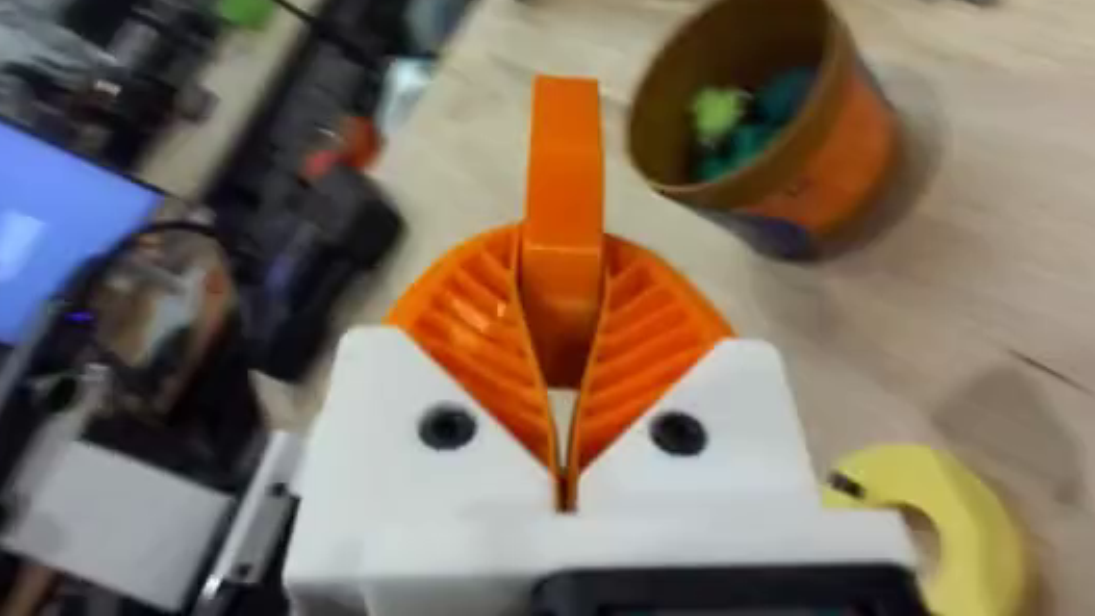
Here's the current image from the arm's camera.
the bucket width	158mm.
